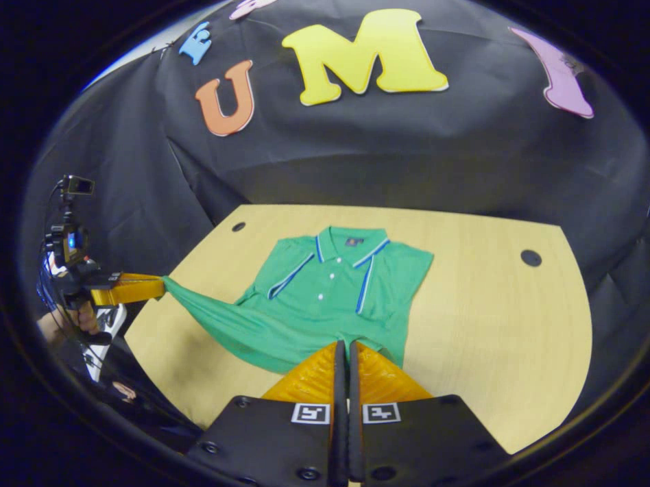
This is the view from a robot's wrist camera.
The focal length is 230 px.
(1) Give me the range from the camera to the spot at pixel column 234, row 280. [inches] Return JSON.
Solution: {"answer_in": 20.7}
(2) Can you estimate how far the spot at pixel column 341, row 248 is from the spot at pixel column 350, row 87? [inches] Return JSON.
Solution: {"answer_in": 17.0}
(3) Taking depth into account, what's the distance between the spot at pixel column 349, row 300 and the spot at pixel column 406, row 238? [inches] Return JSON.
Solution: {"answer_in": 8.7}
(4) Depth-wise, which is further back, the spot at pixel column 349, row 300 or the spot at pixel column 406, row 238? Return JSON.
Solution: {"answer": "spot at pixel column 406, row 238"}
